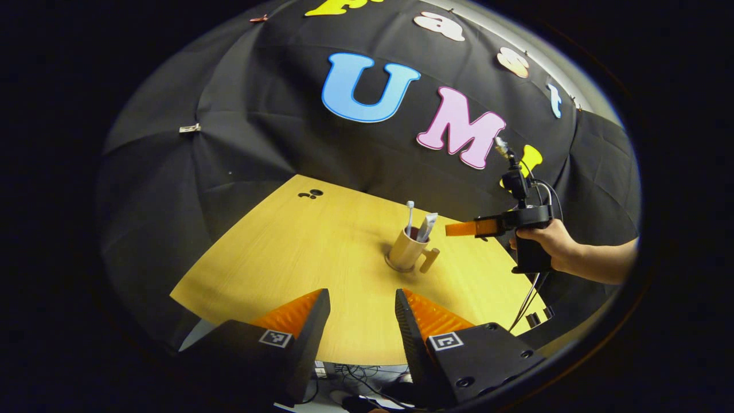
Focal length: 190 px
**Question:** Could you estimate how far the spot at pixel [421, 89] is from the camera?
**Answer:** 0.520 m.

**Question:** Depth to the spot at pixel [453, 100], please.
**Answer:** 0.534 m.

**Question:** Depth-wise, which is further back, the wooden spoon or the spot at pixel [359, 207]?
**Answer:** Not in view.

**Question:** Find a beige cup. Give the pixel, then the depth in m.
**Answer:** [405, 252], 0.446 m

